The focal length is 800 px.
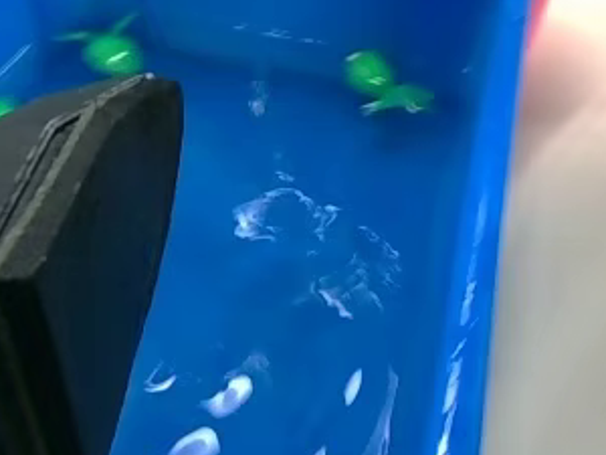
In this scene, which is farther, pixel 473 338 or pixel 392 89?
pixel 392 89

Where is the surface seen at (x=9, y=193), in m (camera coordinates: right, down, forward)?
(-0.023, -0.003, 0.067)

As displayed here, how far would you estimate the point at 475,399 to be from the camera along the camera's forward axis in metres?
0.154

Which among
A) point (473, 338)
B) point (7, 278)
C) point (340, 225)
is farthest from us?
point (340, 225)

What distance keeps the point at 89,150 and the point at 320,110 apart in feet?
0.797

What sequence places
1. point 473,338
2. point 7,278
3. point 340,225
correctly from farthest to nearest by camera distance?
point 340,225, point 473,338, point 7,278

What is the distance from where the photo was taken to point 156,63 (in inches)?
12.81

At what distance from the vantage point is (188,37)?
0.322 meters

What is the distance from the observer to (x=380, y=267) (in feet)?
0.824

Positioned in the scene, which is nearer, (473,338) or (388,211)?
(473,338)

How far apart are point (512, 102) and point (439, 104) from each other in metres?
0.098

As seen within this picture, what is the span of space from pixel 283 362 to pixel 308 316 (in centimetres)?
1.7

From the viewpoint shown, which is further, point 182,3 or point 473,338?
point 182,3

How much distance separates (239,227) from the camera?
0.263 metres

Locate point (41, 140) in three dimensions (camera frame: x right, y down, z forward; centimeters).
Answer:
(-2.3, -0.8, 7.2)

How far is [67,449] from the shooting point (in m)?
0.071

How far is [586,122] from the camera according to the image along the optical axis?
342 millimetres

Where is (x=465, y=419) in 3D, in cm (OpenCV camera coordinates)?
(3.1, 3.6, 15.0)

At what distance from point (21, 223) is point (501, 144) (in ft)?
0.515

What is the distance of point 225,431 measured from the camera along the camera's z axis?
213mm

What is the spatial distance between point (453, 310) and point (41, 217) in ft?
0.386

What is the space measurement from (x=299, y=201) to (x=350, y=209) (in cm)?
1.7

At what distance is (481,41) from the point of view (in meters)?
0.274
